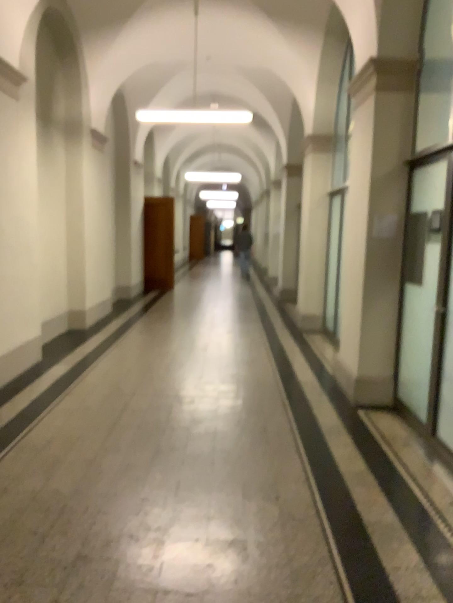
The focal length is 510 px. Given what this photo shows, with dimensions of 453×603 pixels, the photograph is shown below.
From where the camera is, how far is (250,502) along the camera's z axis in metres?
2.93

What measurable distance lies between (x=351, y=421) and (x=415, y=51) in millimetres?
3178

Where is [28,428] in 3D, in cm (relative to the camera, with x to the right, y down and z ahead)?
(-151, 98, 388)

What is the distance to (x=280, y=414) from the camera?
14.1 feet

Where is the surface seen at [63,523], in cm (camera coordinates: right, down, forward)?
(-86, 117, 268)

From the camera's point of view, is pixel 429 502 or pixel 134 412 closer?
pixel 429 502

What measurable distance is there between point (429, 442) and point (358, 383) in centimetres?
100

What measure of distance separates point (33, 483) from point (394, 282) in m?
3.30

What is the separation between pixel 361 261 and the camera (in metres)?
4.75

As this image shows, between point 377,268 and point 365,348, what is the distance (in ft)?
2.42

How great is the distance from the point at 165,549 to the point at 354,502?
113 centimetres

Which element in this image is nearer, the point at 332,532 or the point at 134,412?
the point at 332,532

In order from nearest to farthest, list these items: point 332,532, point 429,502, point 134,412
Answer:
point 332,532
point 429,502
point 134,412

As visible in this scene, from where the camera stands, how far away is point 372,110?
4.47m

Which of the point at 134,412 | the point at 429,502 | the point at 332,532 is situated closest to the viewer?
the point at 332,532

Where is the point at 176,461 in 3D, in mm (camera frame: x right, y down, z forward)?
(-335, 1076, 3395)

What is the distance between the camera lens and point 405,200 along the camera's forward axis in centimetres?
464

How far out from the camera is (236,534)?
2613 millimetres

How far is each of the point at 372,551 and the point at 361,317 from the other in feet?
8.24

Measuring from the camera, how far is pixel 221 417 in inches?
166

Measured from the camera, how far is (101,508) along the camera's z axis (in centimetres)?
281

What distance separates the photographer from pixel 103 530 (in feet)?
8.62
